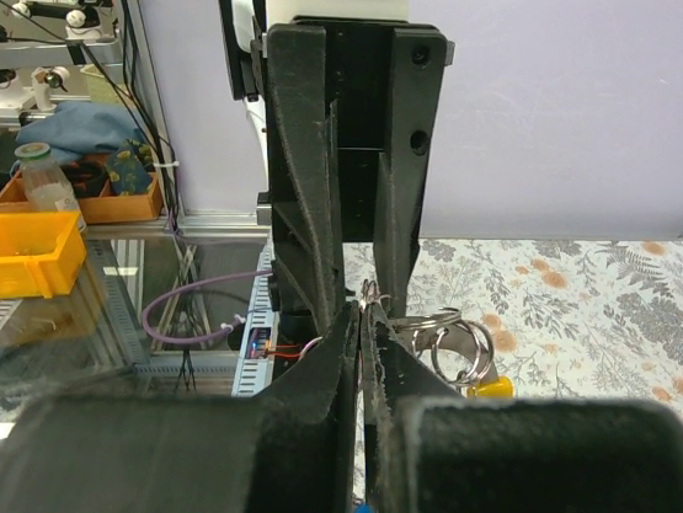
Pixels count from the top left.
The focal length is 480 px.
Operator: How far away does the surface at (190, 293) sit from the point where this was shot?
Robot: around 30 inches
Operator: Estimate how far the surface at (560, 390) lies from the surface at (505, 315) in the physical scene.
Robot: around 6 inches
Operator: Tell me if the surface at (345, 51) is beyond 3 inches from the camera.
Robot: yes
